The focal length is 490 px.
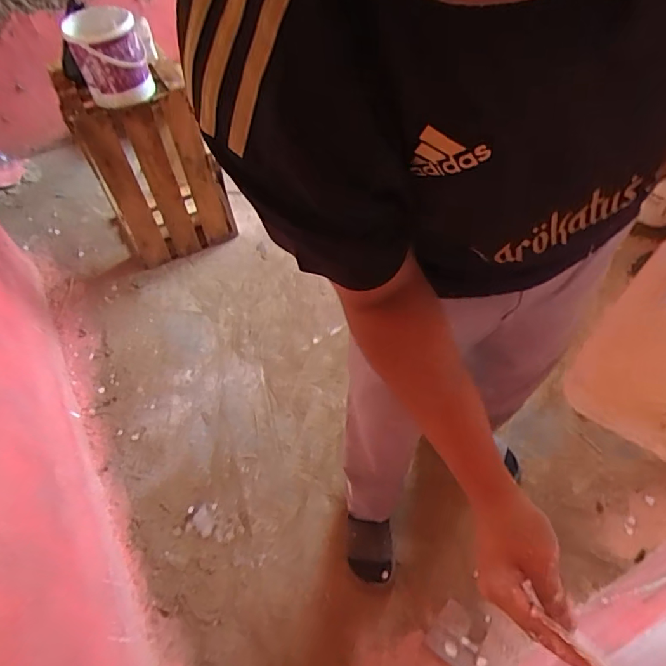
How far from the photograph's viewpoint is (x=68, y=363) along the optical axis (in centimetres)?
146.0

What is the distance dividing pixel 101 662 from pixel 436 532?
741mm

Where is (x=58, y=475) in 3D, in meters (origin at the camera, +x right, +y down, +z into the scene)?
(-0.614, 0.319, 1.091)

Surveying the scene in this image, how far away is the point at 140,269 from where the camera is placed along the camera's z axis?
1738mm

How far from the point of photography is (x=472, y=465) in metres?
0.45

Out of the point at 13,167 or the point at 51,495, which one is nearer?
the point at 51,495

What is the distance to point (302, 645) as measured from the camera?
41.57 inches

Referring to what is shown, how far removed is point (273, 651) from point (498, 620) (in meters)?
0.49

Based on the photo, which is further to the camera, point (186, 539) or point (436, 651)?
point (186, 539)

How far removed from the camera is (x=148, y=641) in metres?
1.07

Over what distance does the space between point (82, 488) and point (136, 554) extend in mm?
204

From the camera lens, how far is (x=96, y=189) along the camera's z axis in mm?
2018

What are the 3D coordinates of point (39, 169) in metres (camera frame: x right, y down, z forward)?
(-1.252, -0.697, 2.081)

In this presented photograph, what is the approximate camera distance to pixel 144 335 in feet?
5.09

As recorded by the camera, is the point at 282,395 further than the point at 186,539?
Yes

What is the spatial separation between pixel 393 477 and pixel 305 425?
458 millimetres

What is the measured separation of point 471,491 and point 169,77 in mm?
1455

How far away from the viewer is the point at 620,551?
110.8 cm

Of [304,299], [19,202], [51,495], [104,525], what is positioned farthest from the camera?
[19,202]

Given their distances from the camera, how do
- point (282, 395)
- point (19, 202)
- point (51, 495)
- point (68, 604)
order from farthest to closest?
point (19, 202)
point (282, 395)
point (51, 495)
point (68, 604)

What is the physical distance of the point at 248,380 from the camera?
1.46 meters

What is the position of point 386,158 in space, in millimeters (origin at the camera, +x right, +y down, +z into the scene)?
(80, -259, 727)

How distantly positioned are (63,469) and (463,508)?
3.124ft
